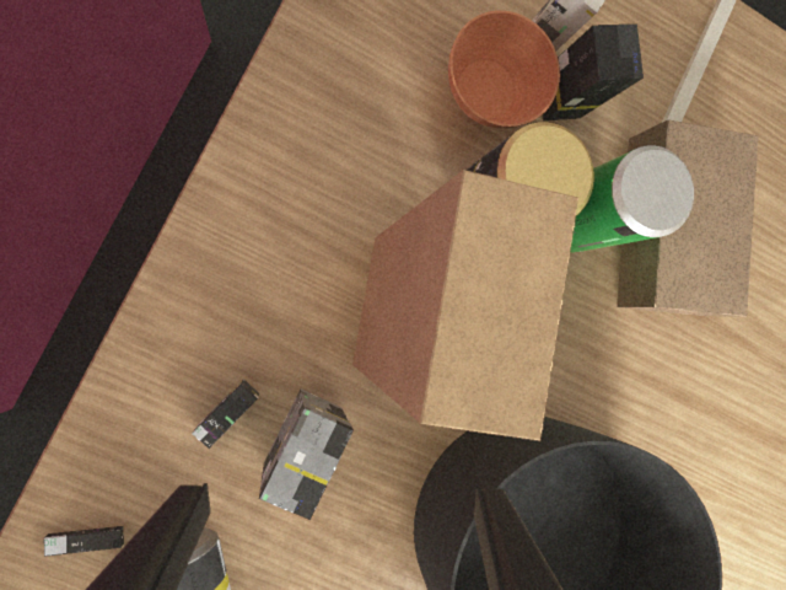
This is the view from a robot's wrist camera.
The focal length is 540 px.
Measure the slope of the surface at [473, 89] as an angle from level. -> About 0°
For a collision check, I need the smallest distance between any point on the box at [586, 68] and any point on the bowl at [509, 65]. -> About 0.2 inches
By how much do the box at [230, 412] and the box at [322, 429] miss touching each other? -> About 1.1 inches
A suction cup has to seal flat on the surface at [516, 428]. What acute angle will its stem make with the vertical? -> About 1°
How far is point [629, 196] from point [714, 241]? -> About 5.7 inches
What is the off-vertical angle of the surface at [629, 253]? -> About 0°
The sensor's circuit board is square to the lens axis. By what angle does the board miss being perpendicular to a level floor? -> About 79°
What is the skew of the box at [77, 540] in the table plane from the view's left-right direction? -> About 2°
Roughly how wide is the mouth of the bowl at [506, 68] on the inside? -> About 3.6 inches
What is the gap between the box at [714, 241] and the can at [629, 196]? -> About 0.8 inches
